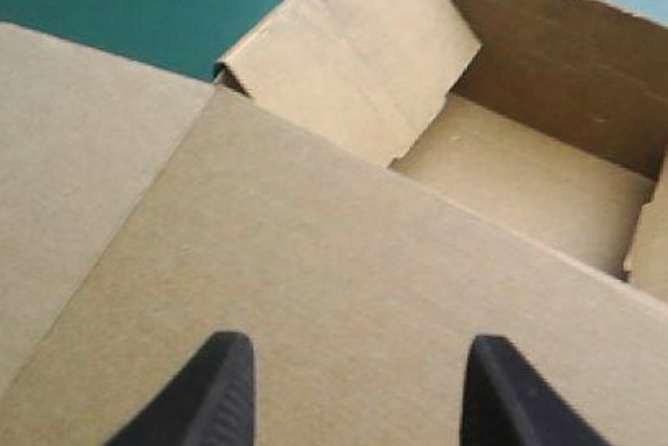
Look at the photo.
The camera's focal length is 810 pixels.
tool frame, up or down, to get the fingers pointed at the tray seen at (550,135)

down

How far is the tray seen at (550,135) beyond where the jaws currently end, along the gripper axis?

approximately 15.6 inches

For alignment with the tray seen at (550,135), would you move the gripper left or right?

right

